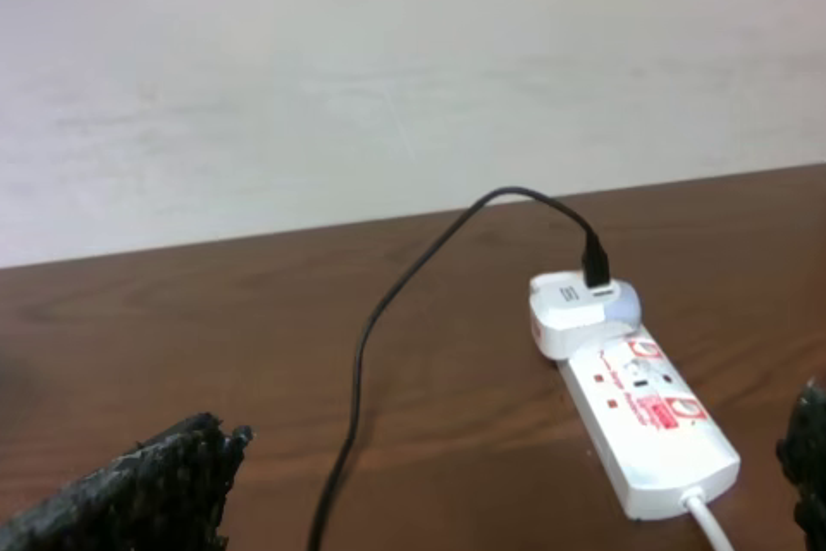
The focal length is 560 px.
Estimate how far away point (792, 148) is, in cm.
66.4
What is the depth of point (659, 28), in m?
0.576
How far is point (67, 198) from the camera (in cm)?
55.5
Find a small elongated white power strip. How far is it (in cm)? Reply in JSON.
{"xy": [668, 453], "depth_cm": 28.2}
